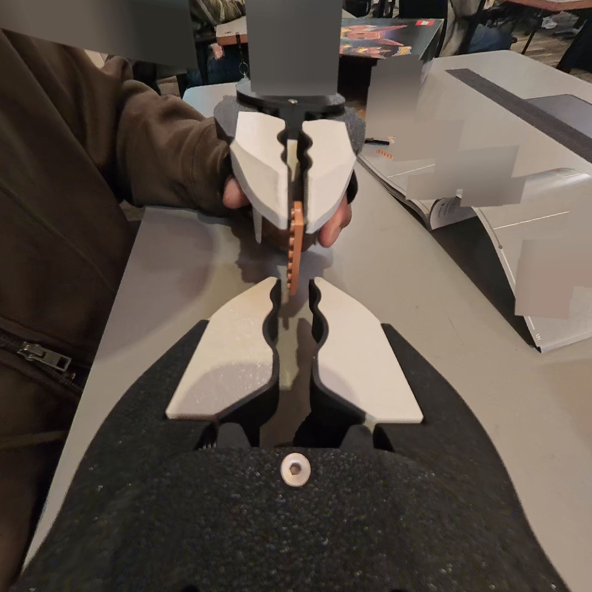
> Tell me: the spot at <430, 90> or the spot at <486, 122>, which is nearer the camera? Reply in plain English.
It looks like the spot at <486, 122> is nearer.
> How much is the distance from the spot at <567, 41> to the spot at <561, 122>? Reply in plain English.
About 5.135 m apart.
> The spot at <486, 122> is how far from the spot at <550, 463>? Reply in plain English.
About 0.469 m, straight-line.
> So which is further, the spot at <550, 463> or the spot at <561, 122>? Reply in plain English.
The spot at <561, 122> lies farther out.
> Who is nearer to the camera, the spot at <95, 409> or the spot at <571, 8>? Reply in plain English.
I'd say the spot at <95, 409>.
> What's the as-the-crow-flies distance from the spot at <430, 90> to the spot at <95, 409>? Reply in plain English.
0.687 m or so.
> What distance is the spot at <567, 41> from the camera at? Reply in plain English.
About 3.182 m from the camera.
